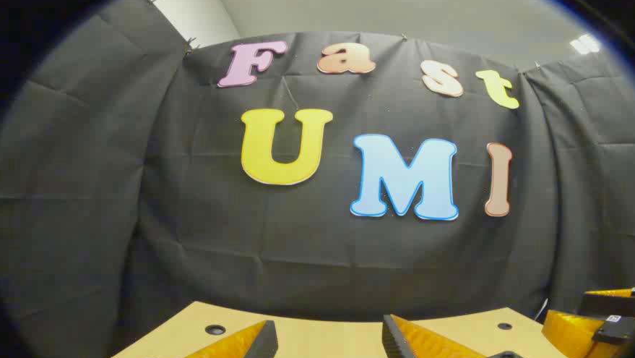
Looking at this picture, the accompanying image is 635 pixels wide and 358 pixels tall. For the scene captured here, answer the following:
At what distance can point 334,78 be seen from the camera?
864 mm

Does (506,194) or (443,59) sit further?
(443,59)

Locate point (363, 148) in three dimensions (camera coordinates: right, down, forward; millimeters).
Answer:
(155, -122, 784)

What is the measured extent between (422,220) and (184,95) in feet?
3.850

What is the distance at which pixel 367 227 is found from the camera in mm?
745

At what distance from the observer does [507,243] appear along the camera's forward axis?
0.648 m

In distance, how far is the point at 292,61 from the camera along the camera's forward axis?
90.0cm

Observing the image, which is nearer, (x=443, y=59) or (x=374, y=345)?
(x=374, y=345)

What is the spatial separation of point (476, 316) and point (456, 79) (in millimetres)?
1079

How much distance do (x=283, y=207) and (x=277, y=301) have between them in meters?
0.385

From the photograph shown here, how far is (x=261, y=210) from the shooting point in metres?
0.771

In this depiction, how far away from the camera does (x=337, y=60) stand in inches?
34.56

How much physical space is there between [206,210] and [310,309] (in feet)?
1.819

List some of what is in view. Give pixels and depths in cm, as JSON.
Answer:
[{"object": "desk", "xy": [357, 344], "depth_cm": 45.8}]

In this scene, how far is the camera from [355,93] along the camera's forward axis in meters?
0.845

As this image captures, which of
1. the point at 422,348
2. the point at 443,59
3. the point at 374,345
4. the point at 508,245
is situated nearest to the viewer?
the point at 422,348

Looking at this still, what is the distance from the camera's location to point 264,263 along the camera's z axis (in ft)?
2.393

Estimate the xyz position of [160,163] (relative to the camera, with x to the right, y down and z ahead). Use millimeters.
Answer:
(-666, -104, 829)
